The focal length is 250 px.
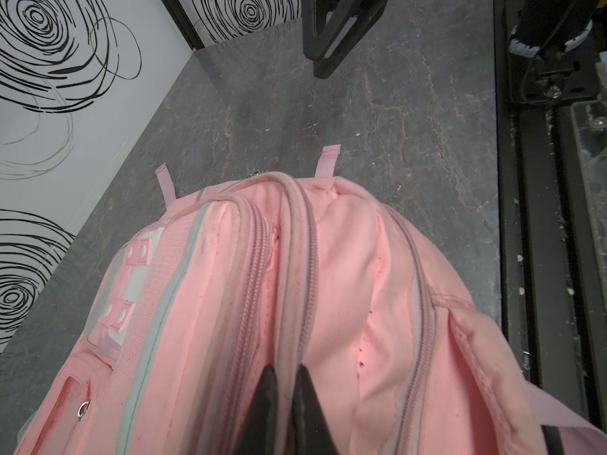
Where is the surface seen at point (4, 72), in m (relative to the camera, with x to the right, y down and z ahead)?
(-0.545, -0.264, 0.428)

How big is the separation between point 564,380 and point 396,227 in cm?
18.2

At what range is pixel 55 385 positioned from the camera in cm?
25.1

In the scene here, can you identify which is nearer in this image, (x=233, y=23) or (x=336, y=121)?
(x=336, y=121)

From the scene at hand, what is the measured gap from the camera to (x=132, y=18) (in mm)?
616

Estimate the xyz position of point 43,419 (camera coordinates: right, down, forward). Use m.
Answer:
(-0.265, 0.182, 0.236)

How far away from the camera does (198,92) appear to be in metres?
0.610

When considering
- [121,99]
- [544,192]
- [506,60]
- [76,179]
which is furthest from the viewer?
[121,99]

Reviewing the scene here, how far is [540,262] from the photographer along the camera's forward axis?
0.237 m

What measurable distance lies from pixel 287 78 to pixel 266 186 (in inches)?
16.97

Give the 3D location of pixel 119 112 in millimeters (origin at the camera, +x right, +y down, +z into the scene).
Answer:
(-457, -267, 601)

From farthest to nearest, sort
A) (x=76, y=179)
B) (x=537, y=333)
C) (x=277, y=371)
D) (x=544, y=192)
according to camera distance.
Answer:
(x=76, y=179) → (x=544, y=192) → (x=537, y=333) → (x=277, y=371)

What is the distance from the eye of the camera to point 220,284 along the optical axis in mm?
109

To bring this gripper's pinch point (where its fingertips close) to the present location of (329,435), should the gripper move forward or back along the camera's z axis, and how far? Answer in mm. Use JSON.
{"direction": "back", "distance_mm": 31}

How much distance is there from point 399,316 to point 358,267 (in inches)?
1.16

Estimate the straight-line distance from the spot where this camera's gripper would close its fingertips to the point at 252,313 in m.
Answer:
0.026

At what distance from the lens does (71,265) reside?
1.517 feet

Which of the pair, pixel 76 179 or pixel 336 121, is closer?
pixel 336 121

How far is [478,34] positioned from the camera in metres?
0.388

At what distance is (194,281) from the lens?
0.117 metres

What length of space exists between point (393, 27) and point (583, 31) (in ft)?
0.833

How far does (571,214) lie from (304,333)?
0.290 metres

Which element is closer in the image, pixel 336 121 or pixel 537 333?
pixel 537 333

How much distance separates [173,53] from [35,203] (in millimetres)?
517

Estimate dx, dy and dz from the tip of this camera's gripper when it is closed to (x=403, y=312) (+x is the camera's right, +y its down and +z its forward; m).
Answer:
(0.055, -0.014, 0.032)

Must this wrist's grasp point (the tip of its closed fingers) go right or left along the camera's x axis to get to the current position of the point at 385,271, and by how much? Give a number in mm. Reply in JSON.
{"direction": "right", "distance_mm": 47}

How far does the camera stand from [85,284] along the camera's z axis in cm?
42.2
